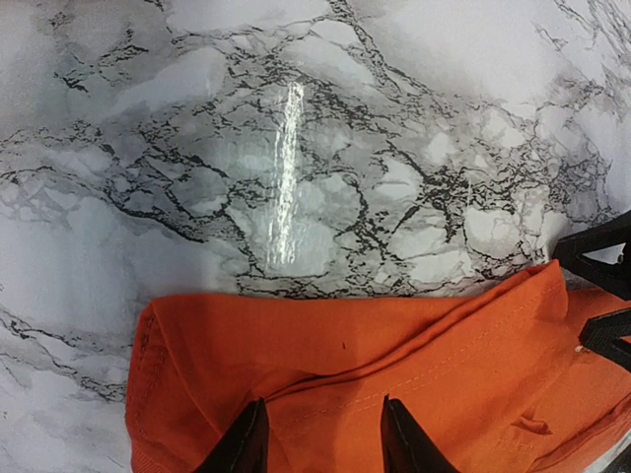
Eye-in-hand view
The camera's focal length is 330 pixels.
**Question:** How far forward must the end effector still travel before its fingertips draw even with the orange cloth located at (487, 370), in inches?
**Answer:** 1.6

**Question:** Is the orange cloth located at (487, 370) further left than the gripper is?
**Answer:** No

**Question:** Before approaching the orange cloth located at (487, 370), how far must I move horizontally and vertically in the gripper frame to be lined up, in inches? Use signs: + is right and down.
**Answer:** [3.1, 1.1]

